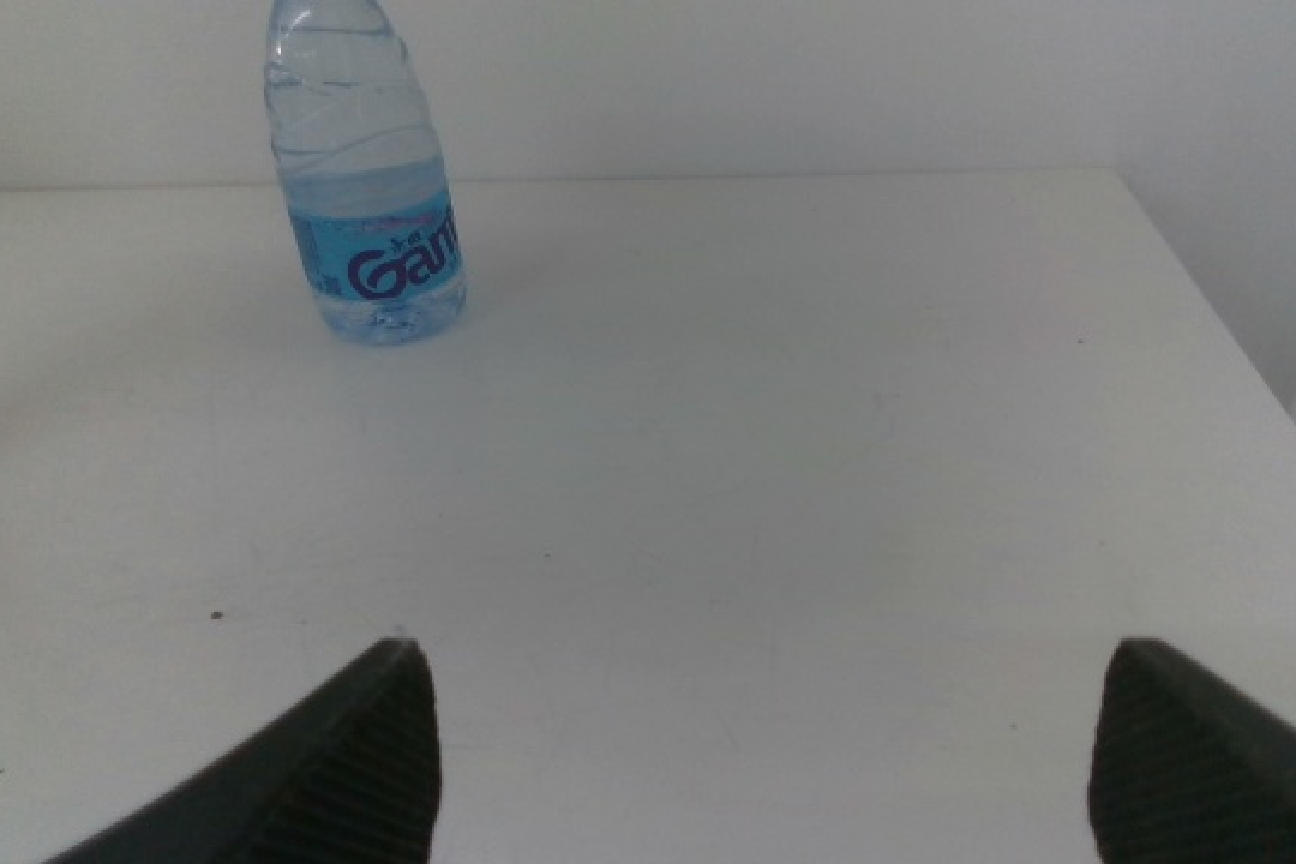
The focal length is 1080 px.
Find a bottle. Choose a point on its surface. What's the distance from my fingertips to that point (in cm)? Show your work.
Where the fingertips would meet: at (767, 719), depth ≈ 11.9 cm
Bottle: at (354, 135), depth ≈ 42.6 cm
Ahead = object depth - fingertip depth = 42.6 - 11.9 = 30.7 cm
Right of the fingertips ≈ -14.5 cm
Down from the fingertips ≈ -14.7 cm
Total distance = sqrt(ahead^2 + right^2 + down^2) = sqrt(30.7^2 + (-14.5)^2 + (-14.7)^2) = 37.0 cm
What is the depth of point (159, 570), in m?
0.35
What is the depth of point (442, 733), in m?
0.30
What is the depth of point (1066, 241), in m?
0.54
